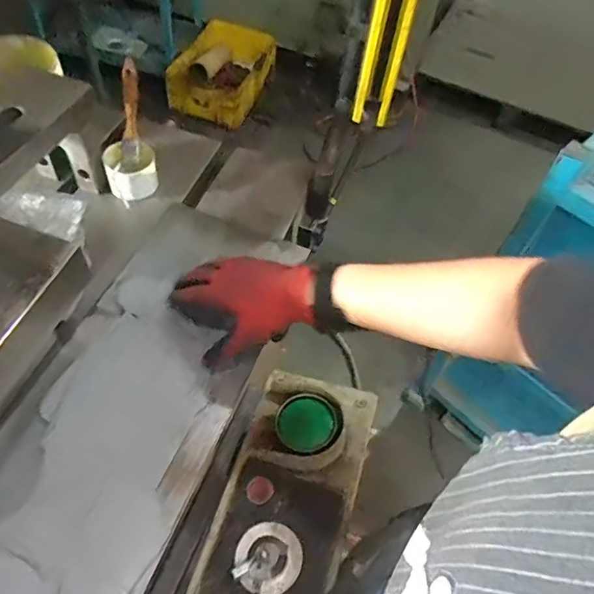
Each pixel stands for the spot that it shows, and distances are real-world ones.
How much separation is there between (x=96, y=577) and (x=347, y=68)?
71.8cm

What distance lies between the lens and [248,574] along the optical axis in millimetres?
508

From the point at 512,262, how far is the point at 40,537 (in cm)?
46.1

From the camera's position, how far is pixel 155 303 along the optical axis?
59.3cm

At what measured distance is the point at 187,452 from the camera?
512mm

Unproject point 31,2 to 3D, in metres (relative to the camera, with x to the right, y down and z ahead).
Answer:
(-1.048, -1.164, 2.038)

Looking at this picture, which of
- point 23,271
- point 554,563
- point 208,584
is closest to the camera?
point 554,563

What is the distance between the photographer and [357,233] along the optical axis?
239.4 cm

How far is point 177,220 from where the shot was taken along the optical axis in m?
0.681

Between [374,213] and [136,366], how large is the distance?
1974 millimetres

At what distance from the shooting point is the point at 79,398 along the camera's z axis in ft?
1.715

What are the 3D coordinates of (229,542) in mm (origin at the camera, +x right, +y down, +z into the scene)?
(-71, 259, 545)

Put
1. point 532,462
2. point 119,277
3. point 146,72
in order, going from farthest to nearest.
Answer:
point 146,72, point 119,277, point 532,462

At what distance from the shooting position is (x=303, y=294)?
0.469 m

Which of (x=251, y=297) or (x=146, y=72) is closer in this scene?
(x=251, y=297)

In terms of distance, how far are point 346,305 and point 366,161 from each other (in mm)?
1904

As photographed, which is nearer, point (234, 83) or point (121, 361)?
point (121, 361)

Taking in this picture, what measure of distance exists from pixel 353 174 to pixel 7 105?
72.80 inches

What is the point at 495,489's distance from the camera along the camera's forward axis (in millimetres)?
249

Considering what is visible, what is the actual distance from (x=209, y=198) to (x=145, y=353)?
25.4 cm

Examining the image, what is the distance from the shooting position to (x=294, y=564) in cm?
53.0

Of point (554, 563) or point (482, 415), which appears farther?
point (482, 415)

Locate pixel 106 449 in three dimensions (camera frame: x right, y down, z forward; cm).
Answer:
(-18.6, 14.9, 50.5)
